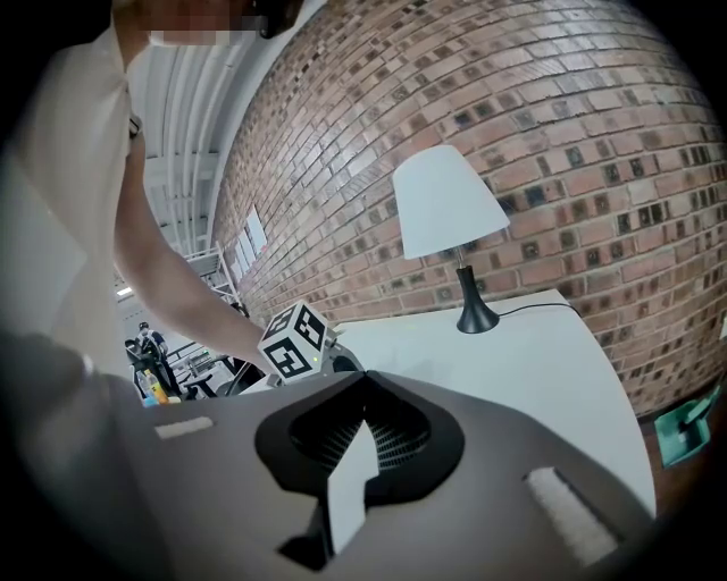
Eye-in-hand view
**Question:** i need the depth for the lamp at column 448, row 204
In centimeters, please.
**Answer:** 22.5 centimeters

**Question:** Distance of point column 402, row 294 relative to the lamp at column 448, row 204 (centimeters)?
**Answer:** 36.9 centimeters

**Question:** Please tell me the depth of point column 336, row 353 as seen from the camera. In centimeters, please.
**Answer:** 27.0 centimeters

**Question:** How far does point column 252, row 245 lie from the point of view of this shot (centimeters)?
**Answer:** 116.2 centimeters

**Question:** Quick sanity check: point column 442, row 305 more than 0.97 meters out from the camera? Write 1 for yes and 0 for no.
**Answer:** 0

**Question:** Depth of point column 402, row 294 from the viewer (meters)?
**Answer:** 0.564 meters

